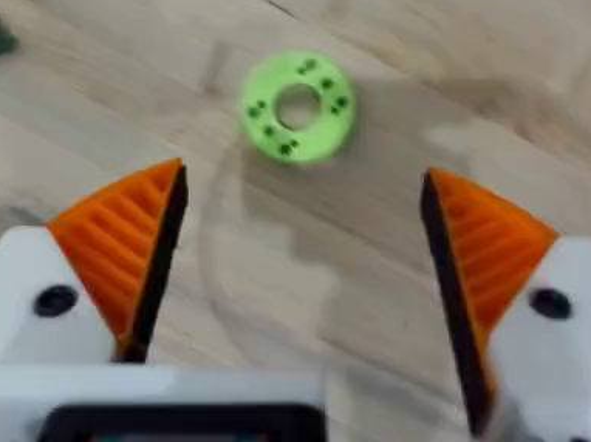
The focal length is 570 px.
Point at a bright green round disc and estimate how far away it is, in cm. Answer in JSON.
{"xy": [304, 146], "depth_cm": 43.9}
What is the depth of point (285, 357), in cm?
47.3
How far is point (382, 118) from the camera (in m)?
0.457
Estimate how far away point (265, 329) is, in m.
0.471
